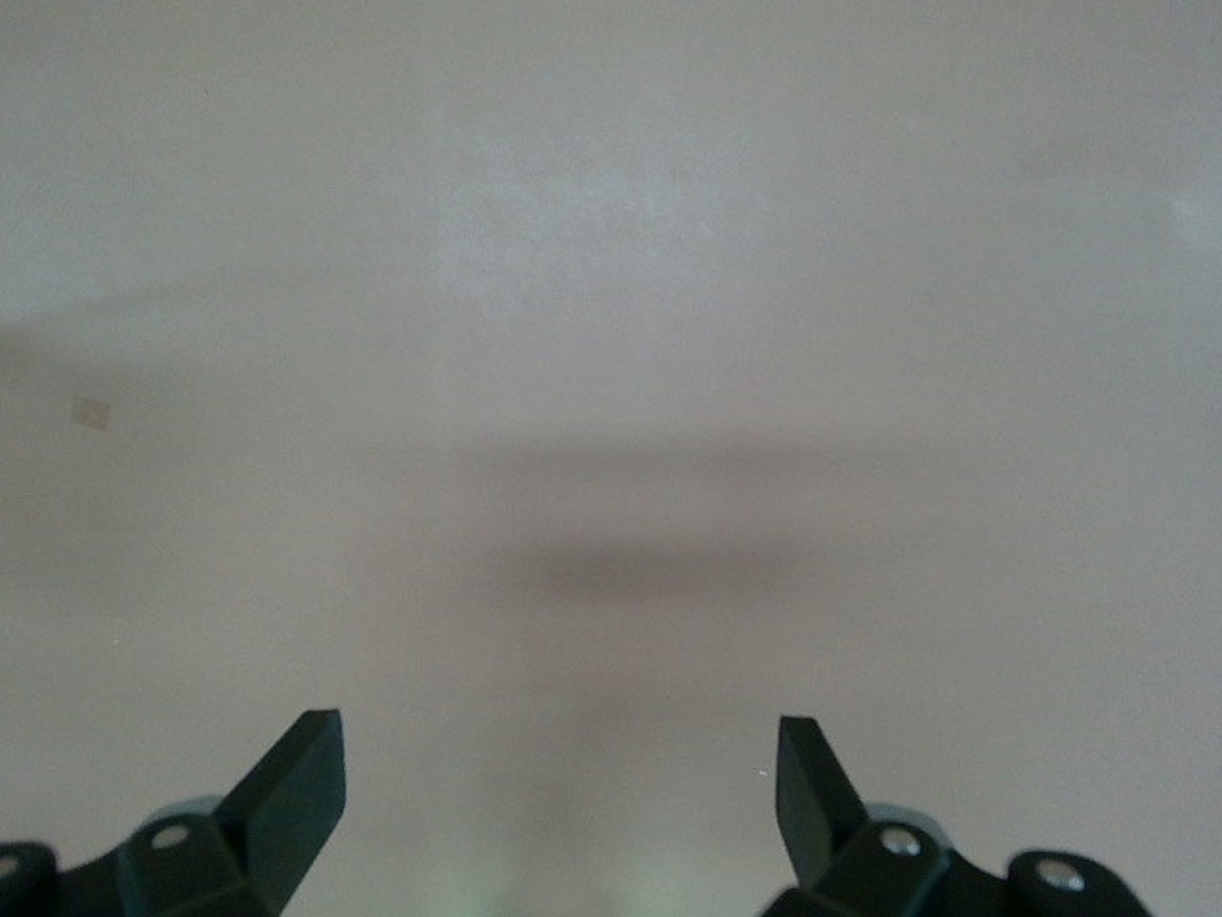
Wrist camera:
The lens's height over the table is 57 centimeters.
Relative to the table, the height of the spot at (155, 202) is 0 centimeters.
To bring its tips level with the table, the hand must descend 42 centimeters.
